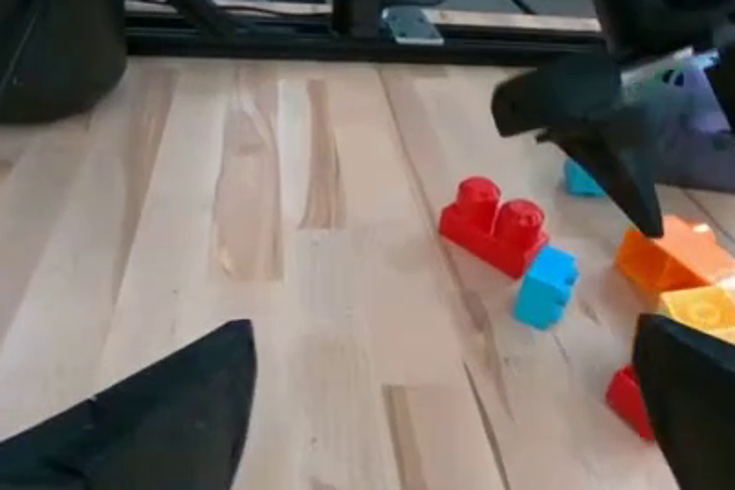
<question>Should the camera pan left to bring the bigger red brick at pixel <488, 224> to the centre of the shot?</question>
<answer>no</answer>
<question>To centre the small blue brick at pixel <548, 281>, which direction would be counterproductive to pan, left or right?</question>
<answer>left</answer>
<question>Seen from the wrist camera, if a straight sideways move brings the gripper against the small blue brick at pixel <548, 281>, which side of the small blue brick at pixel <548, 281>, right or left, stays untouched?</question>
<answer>right</answer>
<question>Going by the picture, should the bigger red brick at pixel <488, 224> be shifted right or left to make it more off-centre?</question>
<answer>right</answer>
